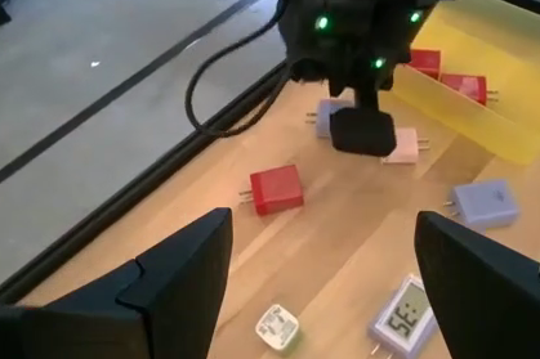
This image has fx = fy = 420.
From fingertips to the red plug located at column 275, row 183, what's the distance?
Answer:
37.0 cm
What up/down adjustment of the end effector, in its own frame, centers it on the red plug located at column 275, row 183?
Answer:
down: 13.9 cm
